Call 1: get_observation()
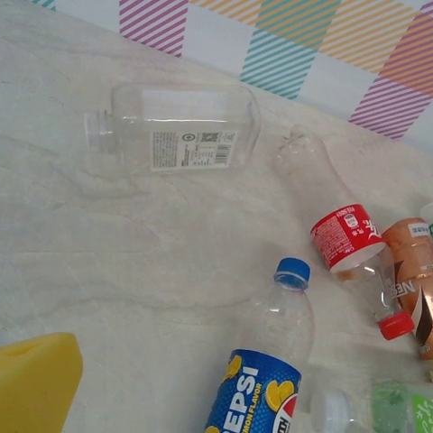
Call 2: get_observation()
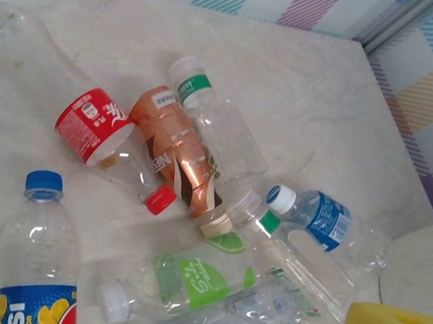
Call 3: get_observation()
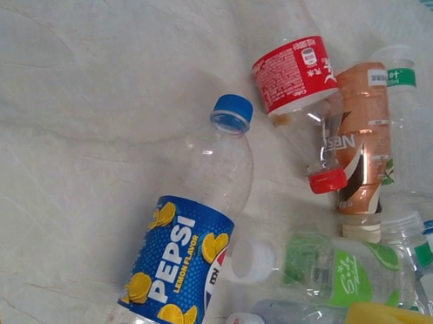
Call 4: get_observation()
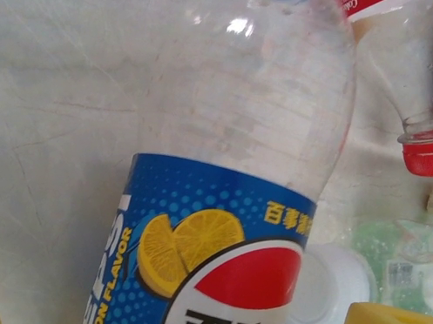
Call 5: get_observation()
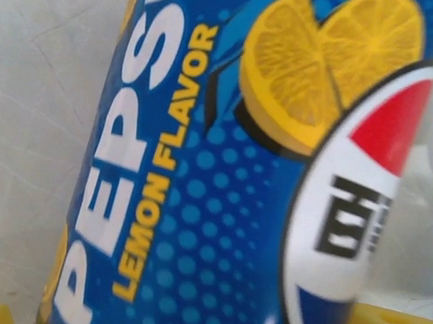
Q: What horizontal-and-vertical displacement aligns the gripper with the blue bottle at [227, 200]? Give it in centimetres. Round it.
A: Right 1 cm, up 5 cm
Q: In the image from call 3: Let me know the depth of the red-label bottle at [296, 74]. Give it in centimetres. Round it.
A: ~27 cm
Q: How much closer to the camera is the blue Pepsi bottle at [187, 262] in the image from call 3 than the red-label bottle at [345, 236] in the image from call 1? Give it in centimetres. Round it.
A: 13 cm
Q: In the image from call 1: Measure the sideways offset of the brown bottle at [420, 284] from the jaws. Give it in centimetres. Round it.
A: Right 16 cm
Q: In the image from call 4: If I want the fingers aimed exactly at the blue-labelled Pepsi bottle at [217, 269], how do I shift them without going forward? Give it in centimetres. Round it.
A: Right 1 cm, up 2 cm
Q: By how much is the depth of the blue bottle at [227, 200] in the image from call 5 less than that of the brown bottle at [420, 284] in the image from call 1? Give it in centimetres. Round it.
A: 28 cm
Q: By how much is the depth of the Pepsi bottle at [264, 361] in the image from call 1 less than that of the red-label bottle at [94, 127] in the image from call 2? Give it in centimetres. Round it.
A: 5 cm
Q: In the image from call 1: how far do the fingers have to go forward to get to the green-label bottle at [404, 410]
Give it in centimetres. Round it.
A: ~10 cm
